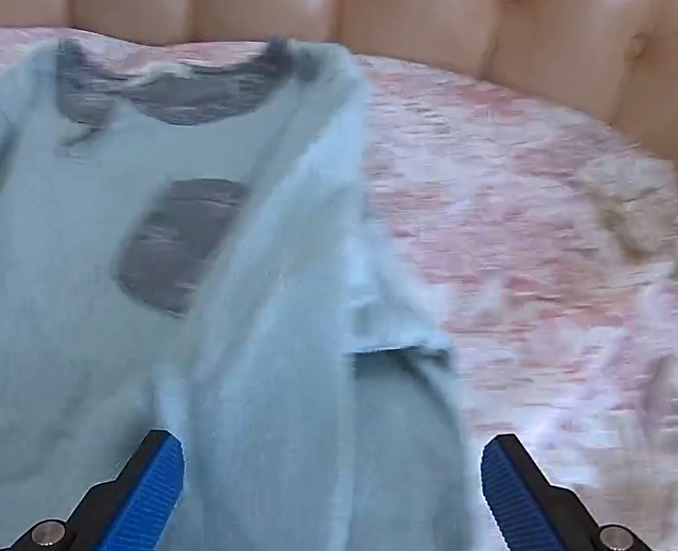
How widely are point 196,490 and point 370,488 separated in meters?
0.054

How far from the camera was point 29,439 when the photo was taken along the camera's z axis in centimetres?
12.9

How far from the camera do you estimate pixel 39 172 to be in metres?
0.205

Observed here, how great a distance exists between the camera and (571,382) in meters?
0.186

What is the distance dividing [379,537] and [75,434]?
0.337 feet

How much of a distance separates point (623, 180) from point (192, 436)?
1.170ft

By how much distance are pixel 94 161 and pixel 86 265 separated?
0.066m

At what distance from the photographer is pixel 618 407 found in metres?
0.182

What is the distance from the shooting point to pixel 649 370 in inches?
7.66

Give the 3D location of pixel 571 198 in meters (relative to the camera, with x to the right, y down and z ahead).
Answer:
(0.147, -0.051, 0.274)

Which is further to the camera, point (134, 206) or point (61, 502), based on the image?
point (134, 206)

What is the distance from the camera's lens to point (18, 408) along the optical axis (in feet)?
0.441

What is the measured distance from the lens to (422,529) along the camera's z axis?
0.133 meters

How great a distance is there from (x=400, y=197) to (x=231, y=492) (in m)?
0.159

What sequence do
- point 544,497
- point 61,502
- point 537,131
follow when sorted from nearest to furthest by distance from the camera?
1. point 544,497
2. point 61,502
3. point 537,131

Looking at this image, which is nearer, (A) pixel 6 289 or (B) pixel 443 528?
(B) pixel 443 528

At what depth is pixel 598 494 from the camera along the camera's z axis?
0.160m

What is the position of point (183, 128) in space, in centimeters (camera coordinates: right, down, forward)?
(-8.0, -7.7, 23.0)

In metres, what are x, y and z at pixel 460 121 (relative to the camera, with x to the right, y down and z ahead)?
(0.083, -0.106, 0.309)

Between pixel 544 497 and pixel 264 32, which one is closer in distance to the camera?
pixel 544 497

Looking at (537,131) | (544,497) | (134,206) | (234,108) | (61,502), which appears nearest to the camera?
(544,497)

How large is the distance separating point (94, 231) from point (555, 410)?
0.208 metres

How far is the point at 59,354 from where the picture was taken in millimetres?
149
